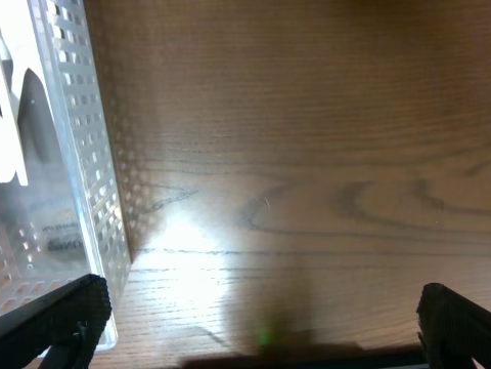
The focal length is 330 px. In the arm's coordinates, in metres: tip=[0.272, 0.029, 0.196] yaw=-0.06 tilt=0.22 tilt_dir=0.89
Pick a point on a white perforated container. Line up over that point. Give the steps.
White perforated container: pixel (31, 236)
Spot straight below the gripper: (231, 165)
Error right in the image ≈ -0.179 m
Error up in the image ≈ -0.062 m
Image right, in the arm's axes = (cos(yaw), sin(yaw)) = (cos(-0.06), sin(-0.06)) = (0.998, -0.060)
Image up, in the arm's axes = (-sin(yaw), cos(yaw)) = (0.060, 0.998)
Move = error right × image right + error up × image up = -0.179 × (0.998, -0.060) + (-0.062) × (0.060, 0.998) = (-0.182, -0.051) m
Goal = tip + move = (0.272, 0.029) + (-0.182, -0.051) = (0.090, -0.022) m
Distance to move = √((-0.182)² + (-0.051)²) = 0.189 m
Lined up before moving (within 0.02 m)? 0.189 ≥ 0.02, so no
